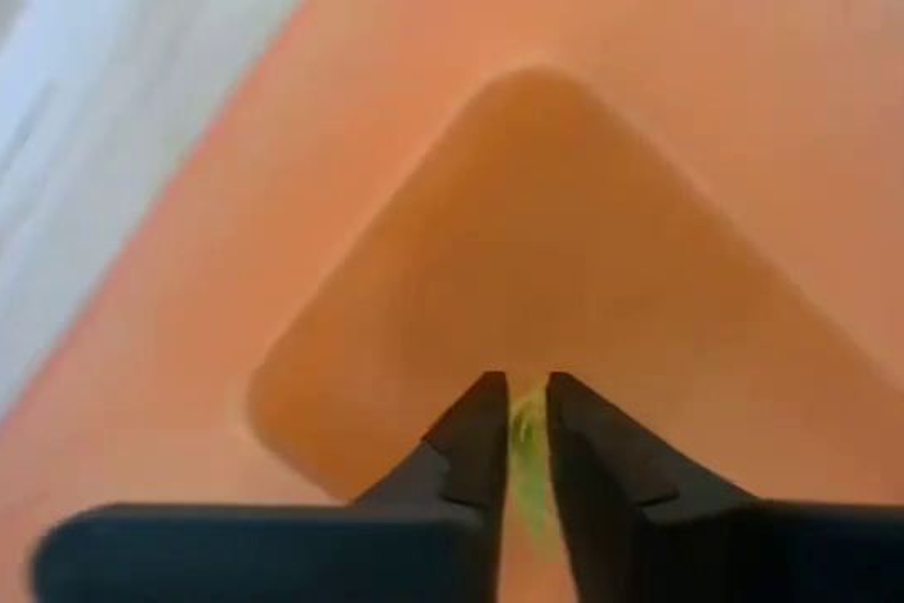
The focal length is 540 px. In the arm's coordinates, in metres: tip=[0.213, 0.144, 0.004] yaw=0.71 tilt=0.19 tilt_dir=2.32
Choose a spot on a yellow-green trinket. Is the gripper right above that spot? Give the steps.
Yellow-green trinket: at (528, 451)
Going straight down, the gripper lands at: (527, 382)
Error right in the image ≈ 0.000 m
Error up in the image ≈ -0.017 m
Image right, in the arm's axes = (cos(yaw), sin(yaw)) = (cos(0.71), sin(0.71)) = (0.758, 0.652)
Image up, in the arm's axes = (-sin(yaw), cos(yaw)) = (-0.652, 0.758)
Move = error right × image right + error up × image up = 0.000 × (0.758, 0.652) + (-0.017) × (-0.652, 0.758) = (0.011, -0.013) m
Goal = tip + move = (0.213, 0.144) + (0.011, -0.013) = (0.224, 0.131) m
Distance to move = √(0.011² + (-0.013)²) = 0.017 m
Lined up (within 0.02 m)? 0.017 < 0.02, so yes
